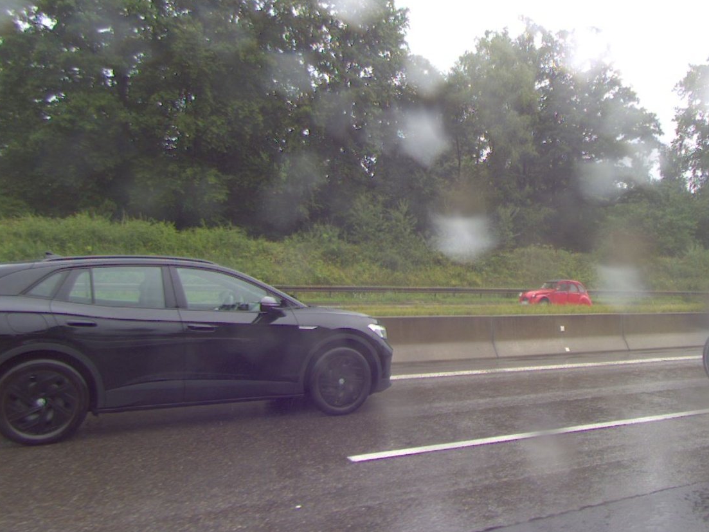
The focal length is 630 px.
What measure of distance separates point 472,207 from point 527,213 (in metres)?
5.32

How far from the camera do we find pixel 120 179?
148 ft

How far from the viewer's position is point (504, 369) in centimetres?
1174

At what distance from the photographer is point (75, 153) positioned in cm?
4161

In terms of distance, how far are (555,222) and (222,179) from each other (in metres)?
32.3

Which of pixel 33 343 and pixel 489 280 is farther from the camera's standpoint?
pixel 489 280

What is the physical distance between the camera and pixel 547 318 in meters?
12.3

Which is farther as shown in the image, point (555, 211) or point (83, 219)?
point (555, 211)

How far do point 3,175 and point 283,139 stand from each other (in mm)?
17298

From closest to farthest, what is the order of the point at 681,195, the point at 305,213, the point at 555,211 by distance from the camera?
1. the point at 305,213
2. the point at 555,211
3. the point at 681,195

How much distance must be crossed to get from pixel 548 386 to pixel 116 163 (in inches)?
1504

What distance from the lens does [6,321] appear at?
5745 millimetres

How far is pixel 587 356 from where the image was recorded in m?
11.1

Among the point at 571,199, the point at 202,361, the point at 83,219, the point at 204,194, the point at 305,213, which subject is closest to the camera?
the point at 202,361

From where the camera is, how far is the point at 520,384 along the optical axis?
39.3ft

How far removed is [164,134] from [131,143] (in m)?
3.95

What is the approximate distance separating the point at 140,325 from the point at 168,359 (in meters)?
0.39

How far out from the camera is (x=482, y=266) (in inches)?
1718

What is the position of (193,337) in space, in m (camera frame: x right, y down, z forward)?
(-1.51, 0.66, 6.29)

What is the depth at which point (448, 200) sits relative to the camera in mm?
53385

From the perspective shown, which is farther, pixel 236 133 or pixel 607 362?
pixel 236 133

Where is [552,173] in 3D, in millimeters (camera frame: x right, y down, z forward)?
(18780, -8479, 58257)

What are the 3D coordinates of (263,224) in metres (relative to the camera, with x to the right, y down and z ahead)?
(-6.50, -2.94, 48.13)
